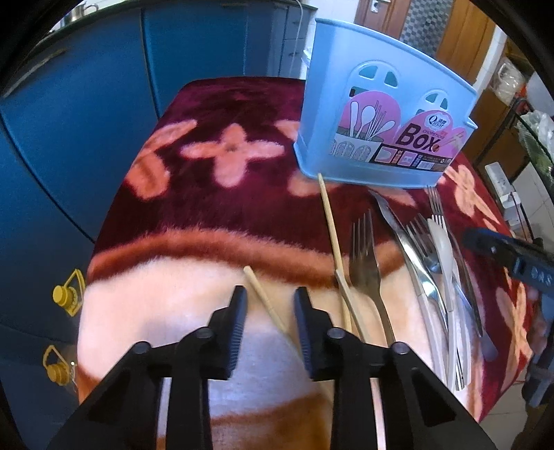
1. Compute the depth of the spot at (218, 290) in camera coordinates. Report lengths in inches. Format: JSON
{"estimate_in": 4.8}
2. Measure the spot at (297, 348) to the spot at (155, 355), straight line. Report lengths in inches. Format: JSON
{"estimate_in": 3.1}
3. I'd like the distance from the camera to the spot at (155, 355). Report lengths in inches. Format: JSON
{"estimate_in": 2.4}
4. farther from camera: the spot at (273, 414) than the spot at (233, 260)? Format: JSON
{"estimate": false}
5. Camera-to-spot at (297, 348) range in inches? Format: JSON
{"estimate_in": 4.3}
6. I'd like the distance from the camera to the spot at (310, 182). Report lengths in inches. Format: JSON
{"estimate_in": 7.3}
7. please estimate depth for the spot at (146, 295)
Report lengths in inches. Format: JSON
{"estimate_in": 4.5}
